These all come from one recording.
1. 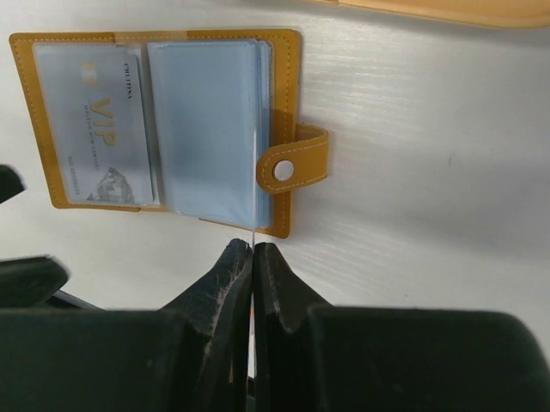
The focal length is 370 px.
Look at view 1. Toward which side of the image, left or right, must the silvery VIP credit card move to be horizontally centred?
Right
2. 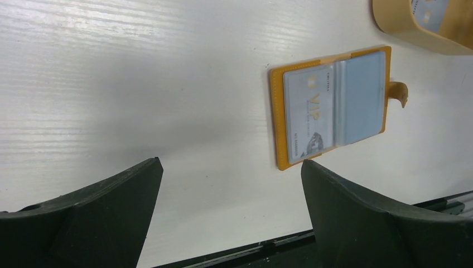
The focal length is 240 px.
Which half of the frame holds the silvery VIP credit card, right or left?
Right
